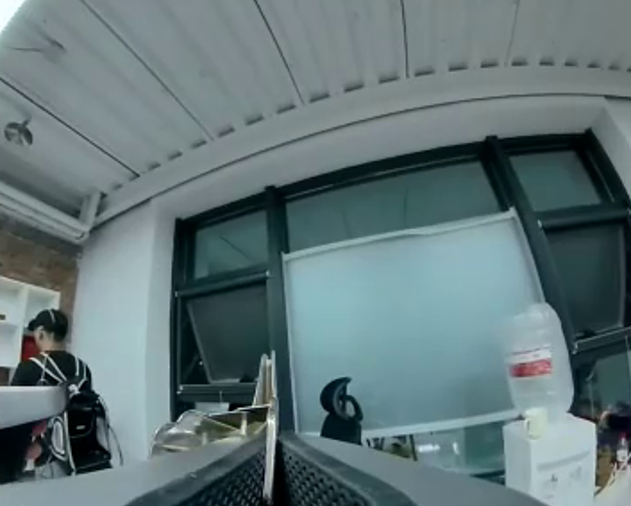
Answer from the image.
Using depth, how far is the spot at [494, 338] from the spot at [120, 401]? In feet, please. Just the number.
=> 8.2
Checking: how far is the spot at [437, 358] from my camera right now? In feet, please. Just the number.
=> 4.8
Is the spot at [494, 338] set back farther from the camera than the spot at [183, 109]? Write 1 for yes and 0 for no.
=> 0
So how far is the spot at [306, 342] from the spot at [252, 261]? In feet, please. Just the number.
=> 2.6
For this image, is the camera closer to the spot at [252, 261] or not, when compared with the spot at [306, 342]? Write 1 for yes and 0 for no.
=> 0
